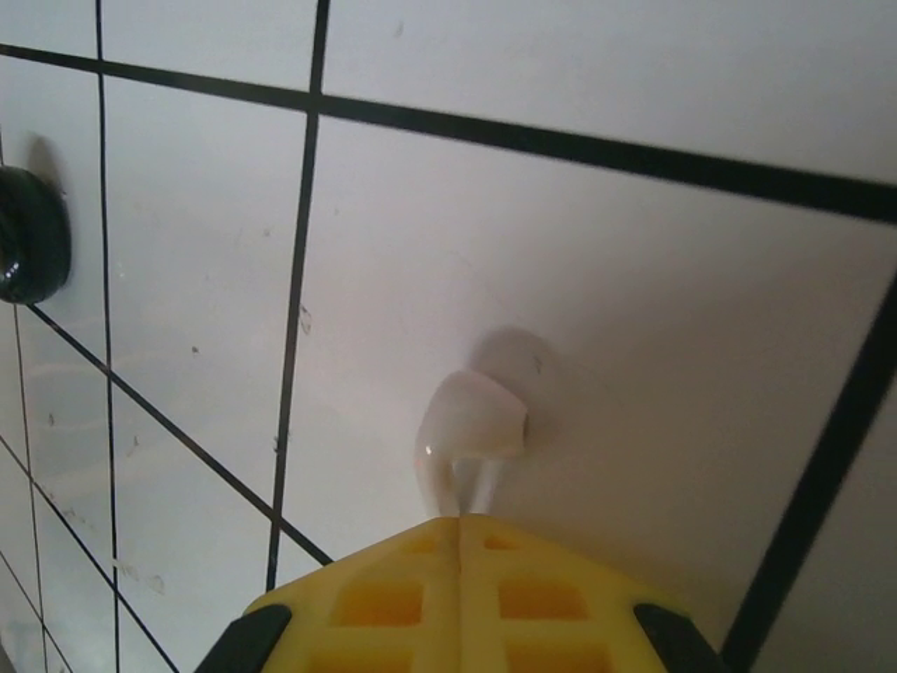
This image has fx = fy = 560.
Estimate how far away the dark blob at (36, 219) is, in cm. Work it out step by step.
True size ≈ 4.6 cm
Edge pixels: (36, 175), (36, 303)
Size in pixels = 303 − 175 = 128 px
Distance from the camera = focal length × true size ÷ size in pixels = 560 × 4.6 ÷ 128 = 20.1 cm
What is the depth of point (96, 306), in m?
0.193
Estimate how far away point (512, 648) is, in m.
0.056
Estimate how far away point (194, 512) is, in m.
0.171
